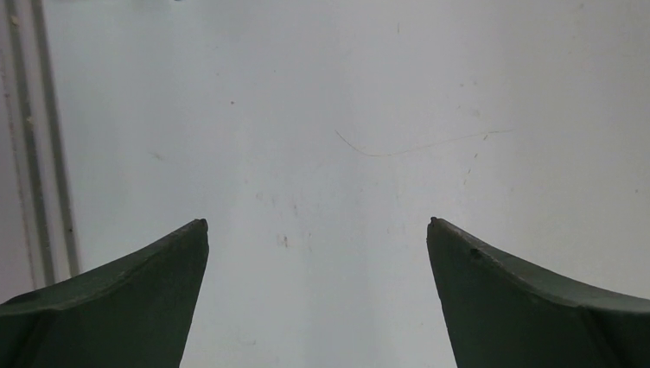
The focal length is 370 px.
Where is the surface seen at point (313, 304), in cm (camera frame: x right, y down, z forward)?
(-1.0, 10.7, 33.1)

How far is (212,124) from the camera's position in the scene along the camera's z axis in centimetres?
31.7

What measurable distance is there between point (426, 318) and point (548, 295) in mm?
290

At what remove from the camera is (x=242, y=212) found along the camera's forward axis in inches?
12.67

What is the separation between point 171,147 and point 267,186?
8.8 centimetres

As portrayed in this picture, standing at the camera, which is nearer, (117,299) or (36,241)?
(117,299)

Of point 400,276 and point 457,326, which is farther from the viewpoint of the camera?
point 400,276

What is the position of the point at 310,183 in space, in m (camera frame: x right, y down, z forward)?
(-0.013, 0.000, 0.327)

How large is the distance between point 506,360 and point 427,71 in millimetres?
290

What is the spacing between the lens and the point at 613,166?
0.356 metres

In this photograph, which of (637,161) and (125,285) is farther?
(637,161)

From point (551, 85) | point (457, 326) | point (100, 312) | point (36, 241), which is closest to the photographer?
point (100, 312)

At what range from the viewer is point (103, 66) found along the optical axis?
306mm

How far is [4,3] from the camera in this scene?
0.299 meters

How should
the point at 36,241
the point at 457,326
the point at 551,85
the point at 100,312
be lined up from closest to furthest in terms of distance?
1. the point at 100,312
2. the point at 457,326
3. the point at 36,241
4. the point at 551,85

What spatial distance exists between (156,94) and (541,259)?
0.379m

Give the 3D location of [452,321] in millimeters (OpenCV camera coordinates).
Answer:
(42, 45, 123)

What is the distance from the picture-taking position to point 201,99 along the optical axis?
315 millimetres

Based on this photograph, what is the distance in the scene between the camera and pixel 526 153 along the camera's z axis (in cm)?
34.7

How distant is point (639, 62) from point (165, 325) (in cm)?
45.6

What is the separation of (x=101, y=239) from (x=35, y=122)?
11.2 centimetres

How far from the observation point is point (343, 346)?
1.098 feet

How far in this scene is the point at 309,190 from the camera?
0.327 meters
